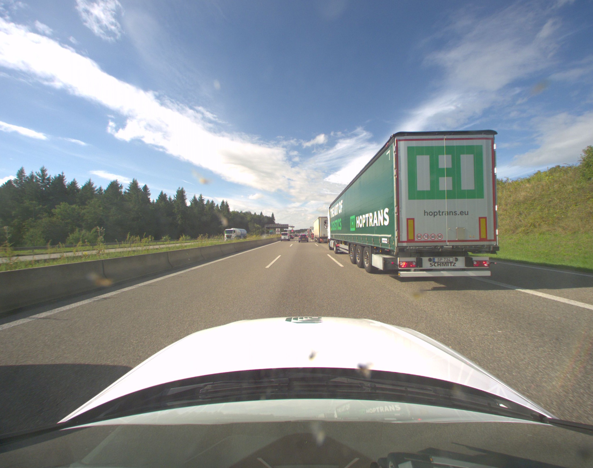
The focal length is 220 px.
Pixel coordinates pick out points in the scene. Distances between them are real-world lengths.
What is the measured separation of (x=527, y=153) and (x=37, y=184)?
123697 mm

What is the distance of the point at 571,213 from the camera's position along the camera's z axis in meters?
14.1

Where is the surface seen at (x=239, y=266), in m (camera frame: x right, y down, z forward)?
(-3.06, 1.66, 11.06)

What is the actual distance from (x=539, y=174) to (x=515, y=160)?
24.0 metres

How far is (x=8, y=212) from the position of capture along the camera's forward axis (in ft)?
228

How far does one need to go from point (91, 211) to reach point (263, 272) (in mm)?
88091

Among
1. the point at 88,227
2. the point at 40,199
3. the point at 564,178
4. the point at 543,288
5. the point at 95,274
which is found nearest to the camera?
the point at 543,288

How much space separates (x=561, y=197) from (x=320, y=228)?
23106 mm

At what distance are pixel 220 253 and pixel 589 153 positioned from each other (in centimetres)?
2828

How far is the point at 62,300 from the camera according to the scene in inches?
226

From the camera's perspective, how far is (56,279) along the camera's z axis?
19.7ft

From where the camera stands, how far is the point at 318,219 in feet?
106

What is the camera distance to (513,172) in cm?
523

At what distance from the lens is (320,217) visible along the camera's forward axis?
32.7 metres

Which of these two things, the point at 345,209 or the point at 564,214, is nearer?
the point at 345,209

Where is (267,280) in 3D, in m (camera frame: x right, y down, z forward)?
(-1.12, 1.60, 7.52)

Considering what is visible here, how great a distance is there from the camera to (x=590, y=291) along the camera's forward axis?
17.6ft

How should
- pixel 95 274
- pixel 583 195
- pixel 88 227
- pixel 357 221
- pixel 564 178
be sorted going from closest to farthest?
1. pixel 95 274
2. pixel 357 221
3. pixel 583 195
4. pixel 564 178
5. pixel 88 227

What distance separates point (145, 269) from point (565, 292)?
13.4m

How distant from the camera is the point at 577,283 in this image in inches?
241

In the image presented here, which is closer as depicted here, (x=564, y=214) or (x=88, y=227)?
(x=564, y=214)

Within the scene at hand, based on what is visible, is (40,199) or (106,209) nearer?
(106,209)

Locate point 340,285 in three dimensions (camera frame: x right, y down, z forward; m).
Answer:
(1.16, 1.53, 6.52)
